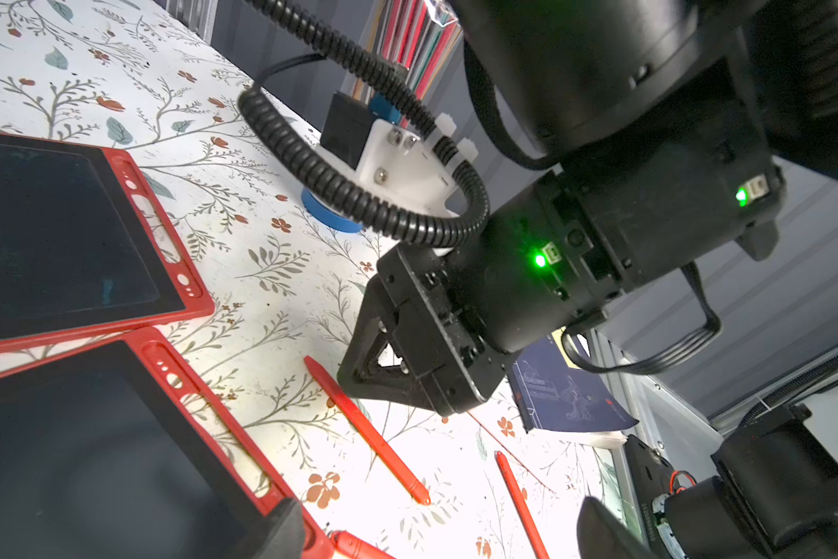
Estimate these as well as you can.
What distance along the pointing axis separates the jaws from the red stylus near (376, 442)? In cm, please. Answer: That'd be 9.7 centimeters.
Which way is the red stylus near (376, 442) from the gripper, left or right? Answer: Left.
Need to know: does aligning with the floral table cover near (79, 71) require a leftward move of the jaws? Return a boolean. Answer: True
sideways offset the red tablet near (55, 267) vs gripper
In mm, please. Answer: Roughly 189 millimeters left.
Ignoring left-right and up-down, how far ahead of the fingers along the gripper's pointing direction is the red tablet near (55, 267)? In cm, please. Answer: Roughly 10.3 centimeters ahead of the tips.
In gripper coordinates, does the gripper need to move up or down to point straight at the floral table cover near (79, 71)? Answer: The gripper should go up.
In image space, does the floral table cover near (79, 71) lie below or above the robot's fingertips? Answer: The floral table cover near (79, 71) appears above the robot's fingertips in the image.
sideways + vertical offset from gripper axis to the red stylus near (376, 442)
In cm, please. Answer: The gripper should go 3.7 centimeters left and 7.5 centimeters down.
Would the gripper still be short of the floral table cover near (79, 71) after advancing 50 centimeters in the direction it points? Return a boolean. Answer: False
